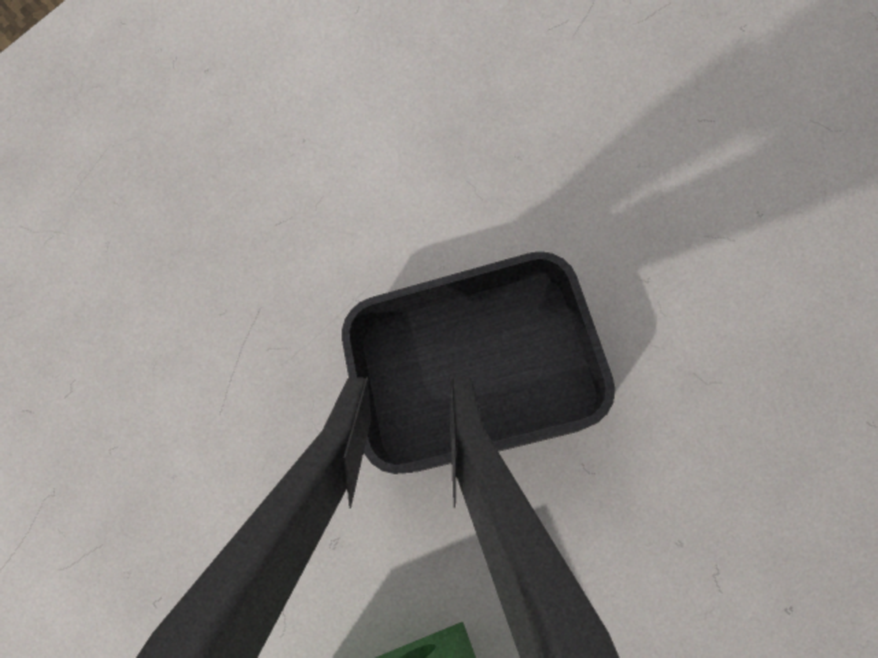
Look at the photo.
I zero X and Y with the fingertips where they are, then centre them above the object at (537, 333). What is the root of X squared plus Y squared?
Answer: 2.7 cm
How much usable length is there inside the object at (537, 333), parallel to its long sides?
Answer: 9.2 cm
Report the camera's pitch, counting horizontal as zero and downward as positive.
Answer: 72 degrees
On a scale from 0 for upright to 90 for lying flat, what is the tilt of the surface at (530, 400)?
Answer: 90 degrees
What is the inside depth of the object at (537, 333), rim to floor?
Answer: 2.0 cm
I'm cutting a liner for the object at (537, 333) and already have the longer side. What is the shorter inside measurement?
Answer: 6.6 cm
